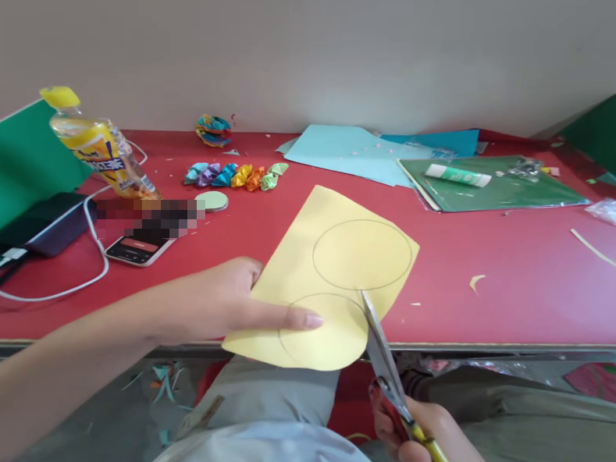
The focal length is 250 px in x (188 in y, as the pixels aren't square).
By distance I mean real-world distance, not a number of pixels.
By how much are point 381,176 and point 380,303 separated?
0.43 m

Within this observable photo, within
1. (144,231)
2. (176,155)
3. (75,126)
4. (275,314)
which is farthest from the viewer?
(176,155)

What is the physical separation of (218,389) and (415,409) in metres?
0.32

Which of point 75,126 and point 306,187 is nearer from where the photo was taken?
point 75,126

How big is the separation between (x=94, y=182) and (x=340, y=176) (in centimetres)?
48.9

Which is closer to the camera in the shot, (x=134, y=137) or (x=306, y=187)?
(x=306, y=187)

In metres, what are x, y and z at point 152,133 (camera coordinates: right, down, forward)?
(-0.387, -0.319, 0.611)

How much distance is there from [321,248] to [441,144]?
0.62m

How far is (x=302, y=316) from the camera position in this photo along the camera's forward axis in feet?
0.49

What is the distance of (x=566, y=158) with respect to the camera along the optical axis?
649 mm

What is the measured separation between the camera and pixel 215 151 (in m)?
0.58

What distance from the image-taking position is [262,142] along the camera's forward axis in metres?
0.62

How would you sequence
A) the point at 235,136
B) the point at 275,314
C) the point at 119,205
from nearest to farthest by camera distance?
the point at 275,314 → the point at 119,205 → the point at 235,136

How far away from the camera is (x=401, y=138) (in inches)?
26.06

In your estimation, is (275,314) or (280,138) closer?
(275,314)

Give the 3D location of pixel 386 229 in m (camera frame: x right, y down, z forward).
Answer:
(0.049, -0.001, 0.162)

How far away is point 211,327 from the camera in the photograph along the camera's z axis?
12.5 centimetres

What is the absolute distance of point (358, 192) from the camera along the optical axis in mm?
493

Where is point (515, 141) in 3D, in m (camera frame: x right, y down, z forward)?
(0.520, -0.294, 0.686)

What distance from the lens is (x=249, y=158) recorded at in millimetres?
559

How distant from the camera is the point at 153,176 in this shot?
0.49 meters

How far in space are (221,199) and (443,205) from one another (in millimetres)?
401

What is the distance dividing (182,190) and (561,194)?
0.73m
